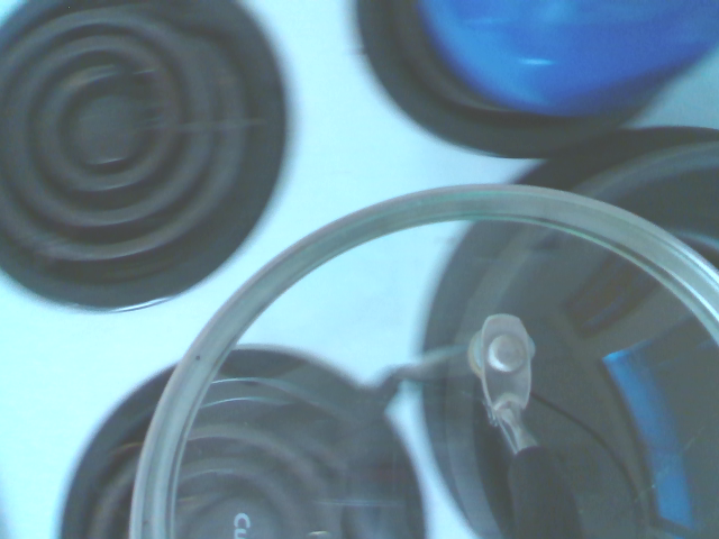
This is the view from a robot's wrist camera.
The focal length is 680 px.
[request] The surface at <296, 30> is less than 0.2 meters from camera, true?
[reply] No.
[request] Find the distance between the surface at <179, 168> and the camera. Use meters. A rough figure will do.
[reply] 0.35 meters.
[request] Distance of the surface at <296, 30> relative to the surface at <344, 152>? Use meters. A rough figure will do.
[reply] 0.07 meters.
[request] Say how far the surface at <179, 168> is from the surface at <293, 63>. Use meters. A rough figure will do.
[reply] 0.08 meters.
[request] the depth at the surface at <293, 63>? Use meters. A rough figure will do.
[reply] 0.36 meters.
